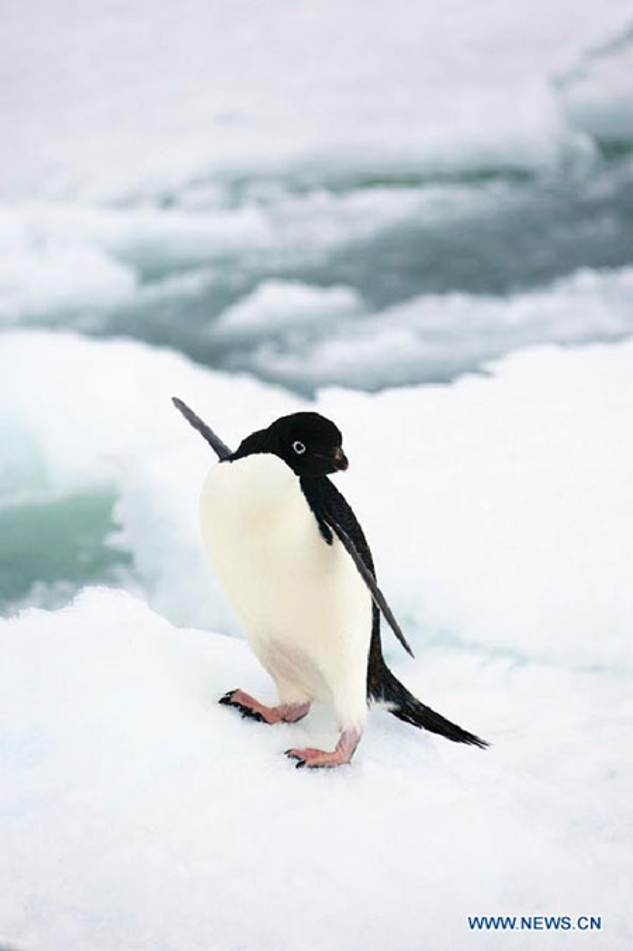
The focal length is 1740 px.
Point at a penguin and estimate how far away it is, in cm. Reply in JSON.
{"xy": [303, 583], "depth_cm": 285.0}
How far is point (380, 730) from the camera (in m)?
3.128
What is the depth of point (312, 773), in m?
2.905
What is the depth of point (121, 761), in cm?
289.3
